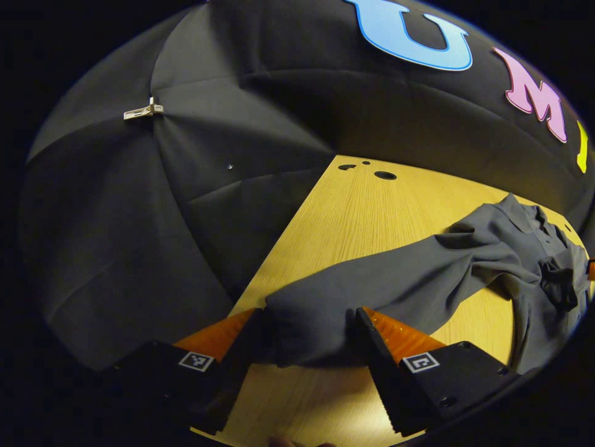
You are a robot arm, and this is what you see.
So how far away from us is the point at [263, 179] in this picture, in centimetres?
Maybe 53.4 centimetres.

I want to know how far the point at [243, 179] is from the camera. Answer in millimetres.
Around 515 millimetres.

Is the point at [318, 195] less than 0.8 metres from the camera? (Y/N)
Y

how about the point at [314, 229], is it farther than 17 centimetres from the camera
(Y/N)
Y

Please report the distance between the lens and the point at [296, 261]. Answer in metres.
Roughly 0.213 metres.

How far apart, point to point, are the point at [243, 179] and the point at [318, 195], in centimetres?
My estimate is 25.8 centimetres.

